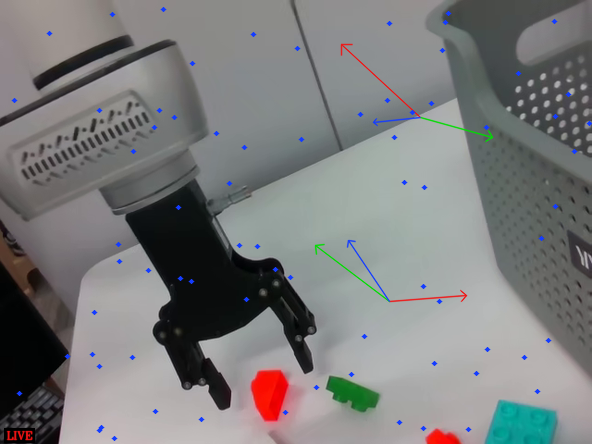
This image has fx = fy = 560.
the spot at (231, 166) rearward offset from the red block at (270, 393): 0.29 m
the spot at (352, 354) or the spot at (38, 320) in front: the spot at (352, 354)
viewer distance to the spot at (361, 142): 0.70 m
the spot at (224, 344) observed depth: 0.47 m
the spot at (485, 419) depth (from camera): 0.33 m
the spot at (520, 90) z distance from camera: 0.39 m
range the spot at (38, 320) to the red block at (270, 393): 0.42 m
